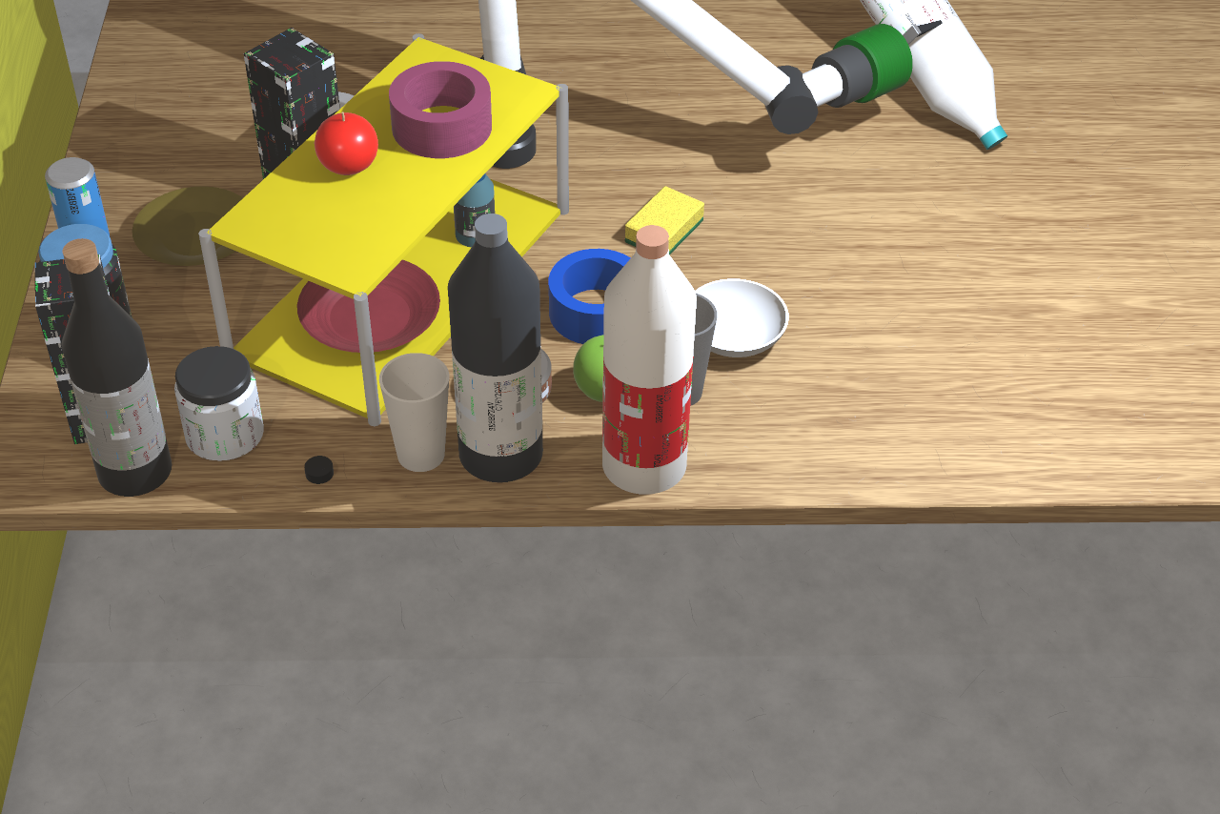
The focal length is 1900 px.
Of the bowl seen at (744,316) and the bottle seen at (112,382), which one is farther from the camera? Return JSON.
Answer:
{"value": "bowl"}
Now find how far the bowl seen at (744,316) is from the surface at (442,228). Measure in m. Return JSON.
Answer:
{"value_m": 0.37}
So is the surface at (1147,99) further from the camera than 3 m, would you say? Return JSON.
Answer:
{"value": false}
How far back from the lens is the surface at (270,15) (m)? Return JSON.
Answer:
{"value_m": 2.52}
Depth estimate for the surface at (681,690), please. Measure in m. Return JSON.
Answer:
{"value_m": 2.52}
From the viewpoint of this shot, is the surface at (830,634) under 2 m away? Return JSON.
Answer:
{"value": false}
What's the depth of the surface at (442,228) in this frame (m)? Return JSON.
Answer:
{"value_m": 2.22}
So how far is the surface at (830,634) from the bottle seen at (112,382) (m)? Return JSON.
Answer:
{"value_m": 1.14}
